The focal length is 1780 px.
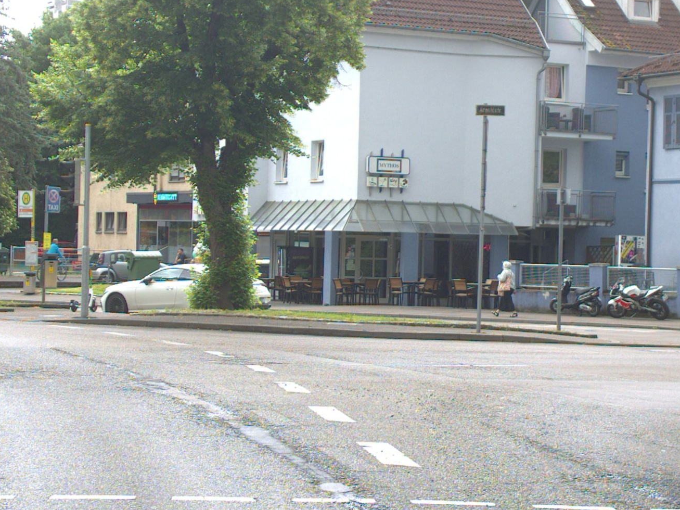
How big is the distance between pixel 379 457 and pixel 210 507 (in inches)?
109

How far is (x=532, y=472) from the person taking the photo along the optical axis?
12.5 m

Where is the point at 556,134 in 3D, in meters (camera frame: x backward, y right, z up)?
(-58.36, 7.10, 3.93)

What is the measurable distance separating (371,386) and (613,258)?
42.1 m

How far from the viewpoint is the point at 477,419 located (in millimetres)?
16220

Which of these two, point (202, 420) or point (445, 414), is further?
point (445, 414)

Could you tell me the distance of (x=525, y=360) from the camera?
26261mm

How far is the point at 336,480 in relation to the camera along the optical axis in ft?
37.9

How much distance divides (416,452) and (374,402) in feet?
13.8

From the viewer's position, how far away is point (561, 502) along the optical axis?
35.9 ft

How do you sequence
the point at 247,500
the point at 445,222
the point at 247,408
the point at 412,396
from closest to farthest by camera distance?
the point at 247,500
the point at 247,408
the point at 412,396
the point at 445,222

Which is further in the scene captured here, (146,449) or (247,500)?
(146,449)

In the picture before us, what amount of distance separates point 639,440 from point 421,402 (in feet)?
11.5

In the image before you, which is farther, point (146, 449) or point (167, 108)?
point (167, 108)

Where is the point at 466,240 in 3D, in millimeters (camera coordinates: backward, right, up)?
(-60289, 4295, 485)

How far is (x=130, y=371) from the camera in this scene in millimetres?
20871

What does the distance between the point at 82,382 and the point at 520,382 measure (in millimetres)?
5428

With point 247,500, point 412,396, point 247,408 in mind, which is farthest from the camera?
point 412,396

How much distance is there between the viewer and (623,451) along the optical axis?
14.1m

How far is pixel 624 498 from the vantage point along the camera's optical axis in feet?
36.9

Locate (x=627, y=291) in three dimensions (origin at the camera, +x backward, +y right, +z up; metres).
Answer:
(-48.67, 7.85, -0.98)

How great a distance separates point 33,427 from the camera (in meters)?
14.5

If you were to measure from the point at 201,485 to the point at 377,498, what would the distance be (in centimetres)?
114
